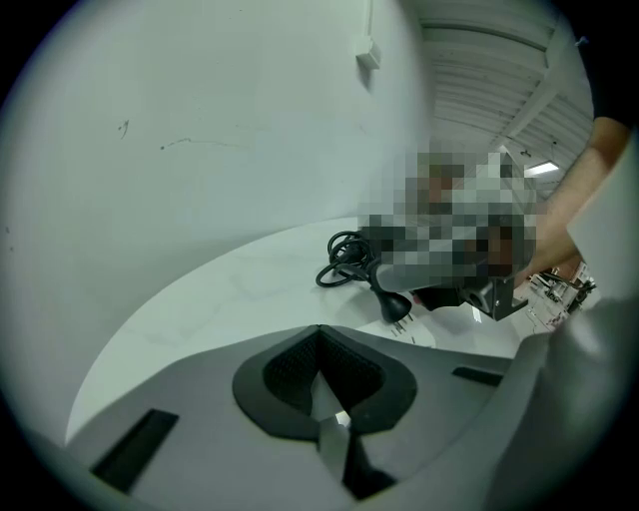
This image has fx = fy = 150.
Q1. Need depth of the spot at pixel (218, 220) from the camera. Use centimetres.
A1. 24.2 centimetres, roughly.

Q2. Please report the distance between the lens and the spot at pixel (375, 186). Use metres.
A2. Maybe 0.674 metres.

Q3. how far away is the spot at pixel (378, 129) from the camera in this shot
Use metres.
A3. It's about 0.488 metres away.

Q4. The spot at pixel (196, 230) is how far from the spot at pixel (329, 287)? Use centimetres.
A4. It's about 24.3 centimetres.

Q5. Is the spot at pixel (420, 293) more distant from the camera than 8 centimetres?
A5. Yes

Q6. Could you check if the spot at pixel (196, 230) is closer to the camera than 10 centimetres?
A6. No

